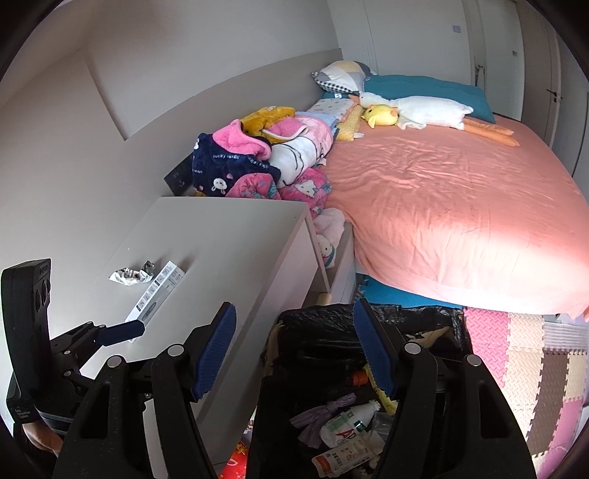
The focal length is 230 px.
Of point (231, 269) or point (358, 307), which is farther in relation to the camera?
point (231, 269)

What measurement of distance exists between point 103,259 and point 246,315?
497 mm

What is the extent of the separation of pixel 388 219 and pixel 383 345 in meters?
0.713

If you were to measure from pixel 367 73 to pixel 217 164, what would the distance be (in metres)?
1.690

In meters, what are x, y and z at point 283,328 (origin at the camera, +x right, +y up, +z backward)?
(-0.019, -0.134, -0.361)

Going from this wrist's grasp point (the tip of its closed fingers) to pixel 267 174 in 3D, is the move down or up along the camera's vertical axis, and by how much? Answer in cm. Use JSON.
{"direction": "up", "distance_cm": 22.9}

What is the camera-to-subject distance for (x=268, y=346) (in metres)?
0.336

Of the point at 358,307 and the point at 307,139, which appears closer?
the point at 358,307

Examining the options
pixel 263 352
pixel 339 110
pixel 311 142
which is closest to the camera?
pixel 263 352

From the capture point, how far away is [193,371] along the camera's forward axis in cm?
6.6

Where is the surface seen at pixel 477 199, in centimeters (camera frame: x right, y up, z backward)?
(69.7, 18.3, -64.2)

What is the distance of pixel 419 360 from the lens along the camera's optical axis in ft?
0.215

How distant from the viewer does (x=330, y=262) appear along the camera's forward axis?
23.68 inches

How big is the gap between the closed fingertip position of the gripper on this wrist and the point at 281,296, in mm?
240

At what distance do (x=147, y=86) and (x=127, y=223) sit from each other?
1.390 ft

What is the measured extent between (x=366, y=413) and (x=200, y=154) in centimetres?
79.2

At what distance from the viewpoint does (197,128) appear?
663 mm

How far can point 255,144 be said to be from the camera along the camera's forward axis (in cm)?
57.1

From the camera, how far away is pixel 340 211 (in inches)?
29.99

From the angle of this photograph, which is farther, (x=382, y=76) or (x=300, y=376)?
(x=382, y=76)

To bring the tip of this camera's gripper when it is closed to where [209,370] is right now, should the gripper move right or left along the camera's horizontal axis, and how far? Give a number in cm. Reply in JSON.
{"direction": "left", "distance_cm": 3.5}

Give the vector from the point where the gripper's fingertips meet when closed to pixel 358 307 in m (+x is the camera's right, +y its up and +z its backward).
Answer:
(0.031, 0.006, 0.019)

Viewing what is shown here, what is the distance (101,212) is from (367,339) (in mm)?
658

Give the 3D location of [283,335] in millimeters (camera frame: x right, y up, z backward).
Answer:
(-19, -149, -365)

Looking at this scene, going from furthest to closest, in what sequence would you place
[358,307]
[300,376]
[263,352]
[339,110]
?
[339,110] > [300,376] > [263,352] > [358,307]

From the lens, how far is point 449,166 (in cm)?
79.0

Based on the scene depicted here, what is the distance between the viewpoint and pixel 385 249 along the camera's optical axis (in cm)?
78.0
